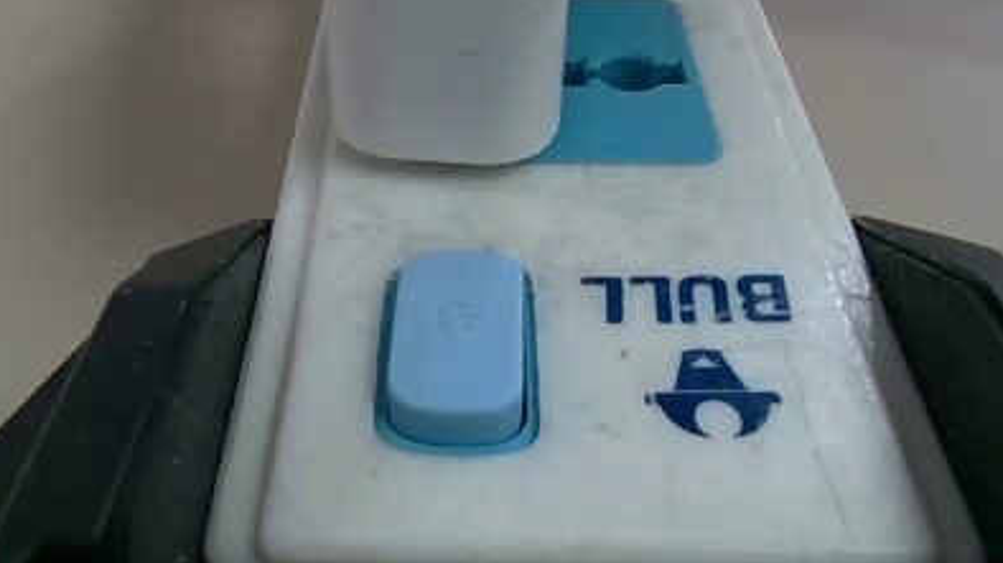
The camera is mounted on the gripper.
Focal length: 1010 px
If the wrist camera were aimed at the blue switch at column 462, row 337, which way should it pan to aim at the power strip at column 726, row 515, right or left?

right

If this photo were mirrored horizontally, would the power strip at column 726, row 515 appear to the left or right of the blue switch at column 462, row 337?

left

